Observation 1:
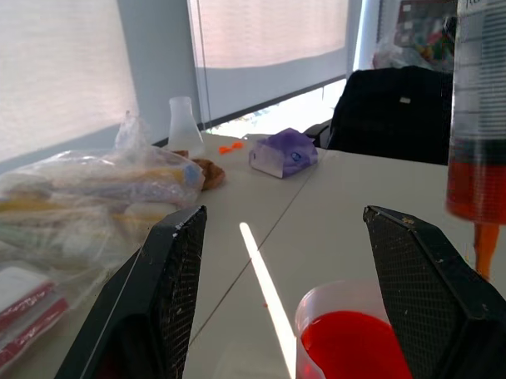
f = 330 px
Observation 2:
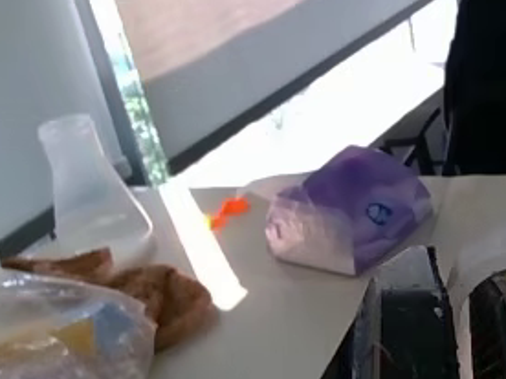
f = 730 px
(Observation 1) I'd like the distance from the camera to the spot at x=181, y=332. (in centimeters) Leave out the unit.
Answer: 7.3
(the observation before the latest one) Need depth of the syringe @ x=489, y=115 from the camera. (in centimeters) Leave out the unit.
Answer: 14.6
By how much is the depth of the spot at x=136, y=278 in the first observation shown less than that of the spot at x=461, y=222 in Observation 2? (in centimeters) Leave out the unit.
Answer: 55.1
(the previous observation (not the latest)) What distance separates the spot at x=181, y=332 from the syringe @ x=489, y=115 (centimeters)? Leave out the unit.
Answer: 15.7
